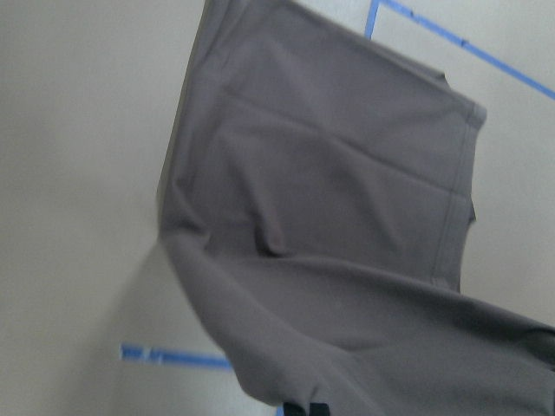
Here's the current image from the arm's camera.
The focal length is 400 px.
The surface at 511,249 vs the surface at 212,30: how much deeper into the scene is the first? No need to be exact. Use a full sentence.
Behind the surface at 212,30, at a greater camera distance, sits the surface at 511,249, by 142mm.
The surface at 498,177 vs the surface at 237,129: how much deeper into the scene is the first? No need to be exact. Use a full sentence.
Behind the surface at 237,129, at a greater camera distance, sits the surface at 498,177, by 125mm.
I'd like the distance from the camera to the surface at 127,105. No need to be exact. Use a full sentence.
Relative to the camera, the surface at 127,105 sits at a depth of 341mm.
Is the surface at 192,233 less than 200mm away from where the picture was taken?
No
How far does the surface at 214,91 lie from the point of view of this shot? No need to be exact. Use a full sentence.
The depth of the surface at 214,91 is 366mm.
